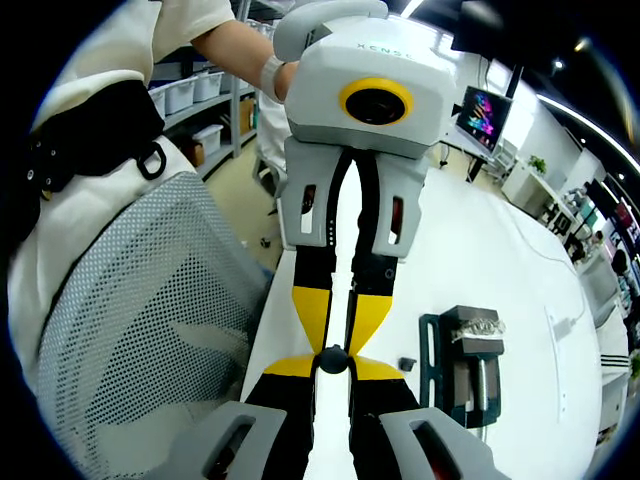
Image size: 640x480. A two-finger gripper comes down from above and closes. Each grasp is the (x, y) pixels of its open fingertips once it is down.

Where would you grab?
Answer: [[399, 349], [409, 380]]

